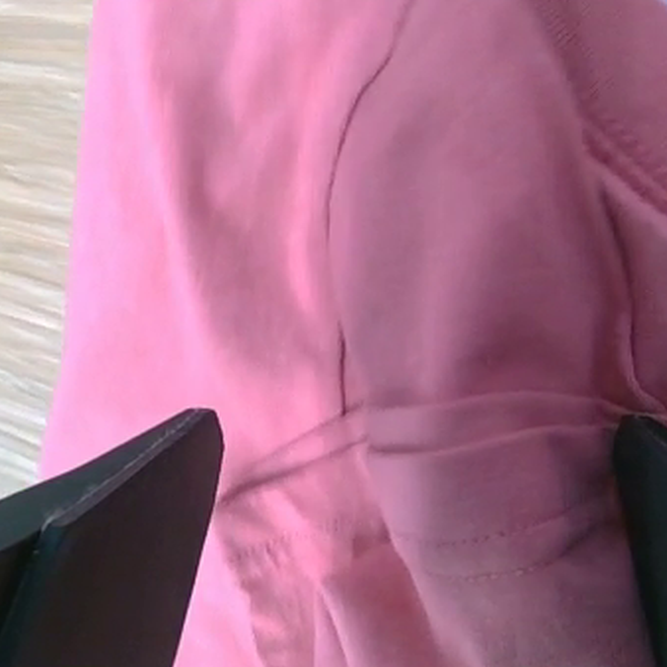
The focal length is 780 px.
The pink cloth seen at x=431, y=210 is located 4 centimeters from the end effector's fingertips.
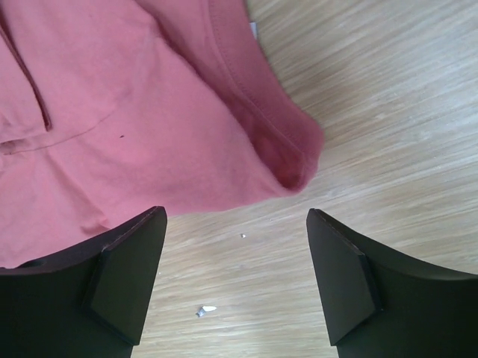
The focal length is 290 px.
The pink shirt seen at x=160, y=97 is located 12 centimeters from the end effector's fingertips.
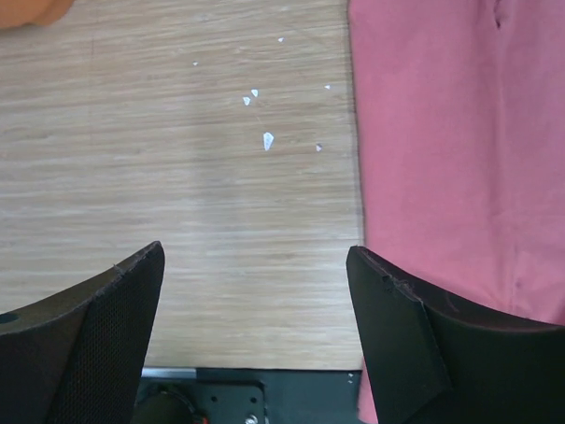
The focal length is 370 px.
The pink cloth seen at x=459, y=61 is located 27 centimeters from the end effector's fingertips.
